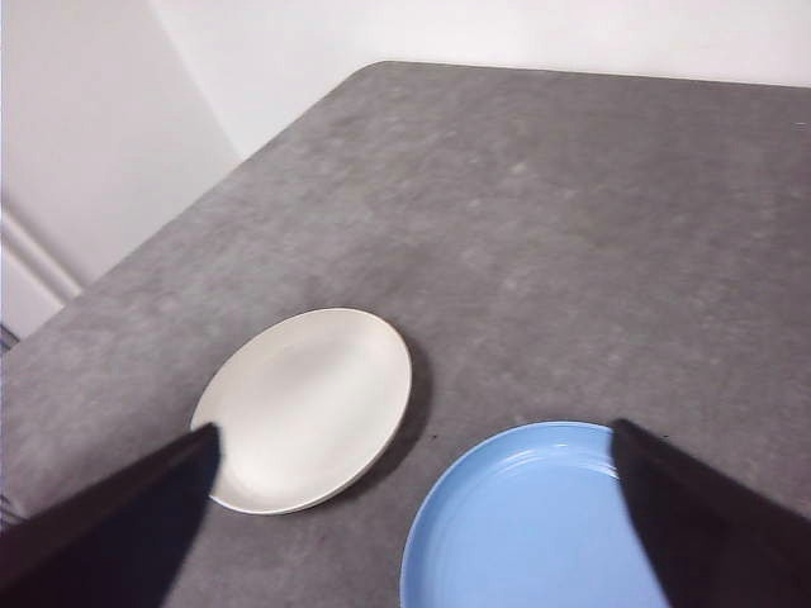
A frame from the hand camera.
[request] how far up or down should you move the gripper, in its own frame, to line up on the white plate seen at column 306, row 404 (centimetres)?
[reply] Down by 19.8 cm
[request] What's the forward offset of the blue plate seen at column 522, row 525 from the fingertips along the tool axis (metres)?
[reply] 0.195 m
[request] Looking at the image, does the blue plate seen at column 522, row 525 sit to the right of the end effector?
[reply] Yes
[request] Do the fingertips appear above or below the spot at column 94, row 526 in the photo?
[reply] Above
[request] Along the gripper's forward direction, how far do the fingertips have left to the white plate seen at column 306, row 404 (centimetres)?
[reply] 33.8 cm
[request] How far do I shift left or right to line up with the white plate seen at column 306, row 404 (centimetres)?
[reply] Left by 9.8 cm
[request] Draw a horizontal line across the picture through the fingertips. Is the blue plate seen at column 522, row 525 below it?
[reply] Yes
